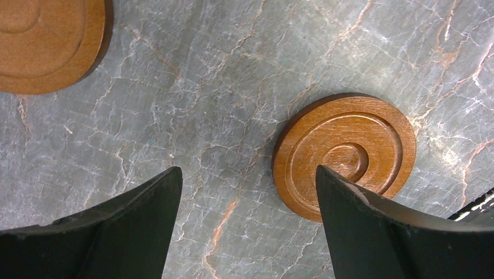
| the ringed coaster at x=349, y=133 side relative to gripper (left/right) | Right |
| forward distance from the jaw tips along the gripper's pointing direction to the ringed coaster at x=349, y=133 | 4 centimeters |
